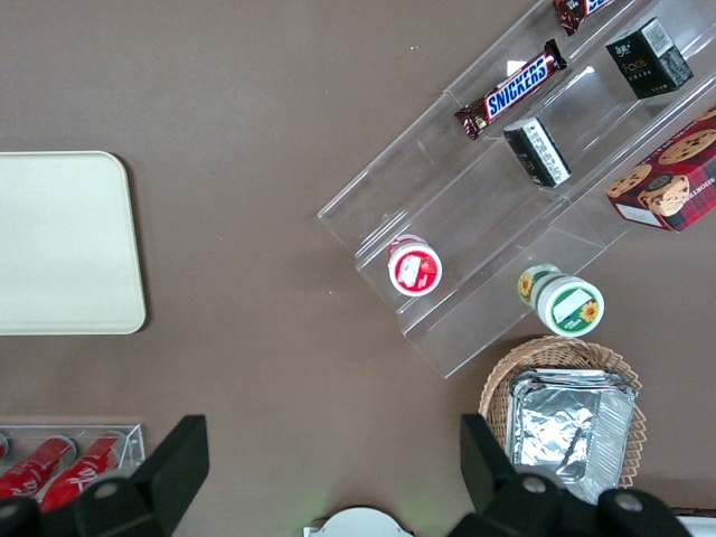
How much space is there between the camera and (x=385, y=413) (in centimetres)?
68.0

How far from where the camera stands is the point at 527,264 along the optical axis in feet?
1.84

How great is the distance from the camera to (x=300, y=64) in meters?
0.55

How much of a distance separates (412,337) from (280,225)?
0.797 ft

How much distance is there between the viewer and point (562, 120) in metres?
0.56

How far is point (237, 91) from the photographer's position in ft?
1.86

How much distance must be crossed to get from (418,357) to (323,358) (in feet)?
0.46

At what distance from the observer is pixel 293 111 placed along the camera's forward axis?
1.870 feet

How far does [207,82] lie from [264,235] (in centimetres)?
20.6

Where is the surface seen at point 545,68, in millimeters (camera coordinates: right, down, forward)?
(194, -211, 480)

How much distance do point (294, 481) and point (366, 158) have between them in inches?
20.42

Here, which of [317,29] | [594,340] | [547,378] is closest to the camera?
[317,29]

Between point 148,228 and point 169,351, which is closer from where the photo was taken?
point 148,228

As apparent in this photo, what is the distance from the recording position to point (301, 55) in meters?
0.55

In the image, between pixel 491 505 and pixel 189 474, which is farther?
pixel 189 474

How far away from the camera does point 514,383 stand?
1.979 ft

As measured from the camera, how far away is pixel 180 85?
1.859 ft

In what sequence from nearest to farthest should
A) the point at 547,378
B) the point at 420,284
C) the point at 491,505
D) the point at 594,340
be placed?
the point at 491,505, the point at 420,284, the point at 547,378, the point at 594,340

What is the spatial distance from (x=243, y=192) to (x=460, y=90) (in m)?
0.31

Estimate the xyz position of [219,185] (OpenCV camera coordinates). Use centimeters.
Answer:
(-19.5, -10.8, 59.7)

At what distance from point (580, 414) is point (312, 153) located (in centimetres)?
49.5

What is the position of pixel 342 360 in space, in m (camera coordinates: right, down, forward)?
(-0.033, 0.142, 0.659)
